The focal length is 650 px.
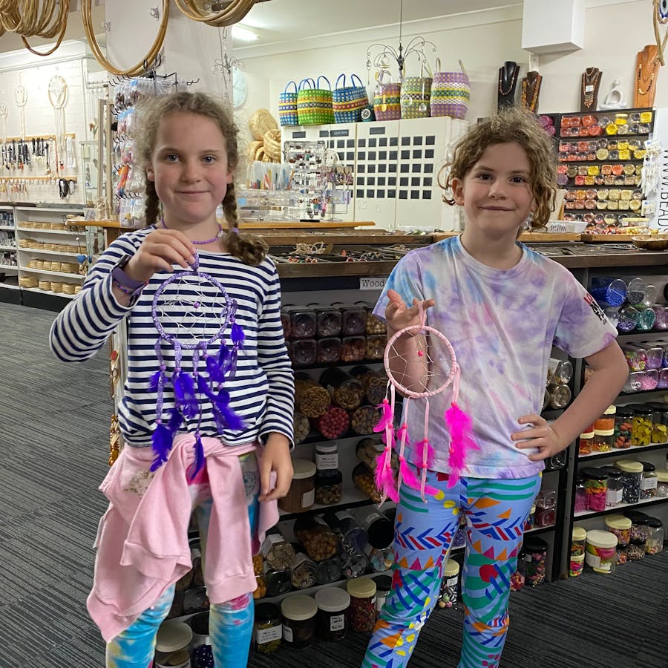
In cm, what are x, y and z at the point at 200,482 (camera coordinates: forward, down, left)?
(144, 33, 30)

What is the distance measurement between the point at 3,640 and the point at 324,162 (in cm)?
320

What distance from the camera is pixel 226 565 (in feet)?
4.73

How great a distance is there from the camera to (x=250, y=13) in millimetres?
8250

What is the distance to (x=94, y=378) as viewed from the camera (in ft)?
18.5

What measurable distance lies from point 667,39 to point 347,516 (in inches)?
186

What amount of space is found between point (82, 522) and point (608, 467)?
2.44 metres

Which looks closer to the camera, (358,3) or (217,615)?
(217,615)

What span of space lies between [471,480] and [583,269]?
1.28m

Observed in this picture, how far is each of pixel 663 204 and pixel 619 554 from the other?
185 inches

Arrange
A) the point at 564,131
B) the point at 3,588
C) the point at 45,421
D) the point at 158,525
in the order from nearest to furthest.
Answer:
the point at 158,525 < the point at 3,588 < the point at 45,421 < the point at 564,131

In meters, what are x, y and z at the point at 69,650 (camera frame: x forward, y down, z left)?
(2.19, 1.06, 0.89)

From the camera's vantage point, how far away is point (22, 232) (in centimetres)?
915

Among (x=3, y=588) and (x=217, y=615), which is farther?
(x=3, y=588)

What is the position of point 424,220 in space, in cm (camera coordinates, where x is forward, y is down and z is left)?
(718, -126, -100)

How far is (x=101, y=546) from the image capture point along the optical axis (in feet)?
4.76

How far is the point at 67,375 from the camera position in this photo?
5695 millimetres

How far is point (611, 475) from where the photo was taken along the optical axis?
2801 mm

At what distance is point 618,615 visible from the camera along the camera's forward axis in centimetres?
244

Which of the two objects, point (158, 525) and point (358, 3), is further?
point (358, 3)

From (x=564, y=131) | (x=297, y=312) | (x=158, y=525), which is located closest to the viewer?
(x=158, y=525)

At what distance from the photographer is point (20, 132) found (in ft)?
31.8

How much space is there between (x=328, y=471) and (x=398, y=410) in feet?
1.10
